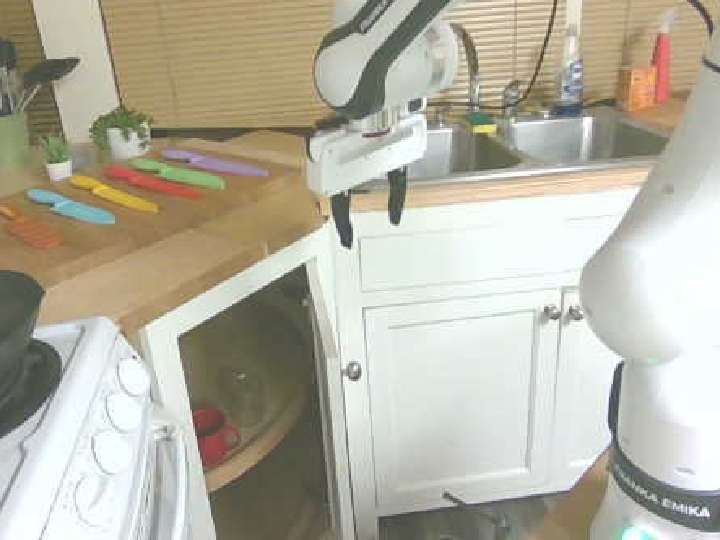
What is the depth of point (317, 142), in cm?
81.9
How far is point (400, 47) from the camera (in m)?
0.629
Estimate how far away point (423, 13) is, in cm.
59.3
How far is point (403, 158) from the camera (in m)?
0.909
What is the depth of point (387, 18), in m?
0.621
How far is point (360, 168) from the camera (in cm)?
86.1
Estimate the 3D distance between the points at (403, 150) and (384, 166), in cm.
4.0
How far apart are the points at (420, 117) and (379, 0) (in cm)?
28.9
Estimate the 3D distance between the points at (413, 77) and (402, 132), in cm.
19.3
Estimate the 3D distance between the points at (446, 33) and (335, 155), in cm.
20.5
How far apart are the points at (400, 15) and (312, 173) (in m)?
0.276
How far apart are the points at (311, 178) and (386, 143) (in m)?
0.120
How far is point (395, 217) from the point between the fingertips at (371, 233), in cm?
4.4
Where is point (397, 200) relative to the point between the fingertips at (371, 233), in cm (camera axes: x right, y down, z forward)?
3.8, -4.8, -0.5
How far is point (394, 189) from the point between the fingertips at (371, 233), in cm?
7.3
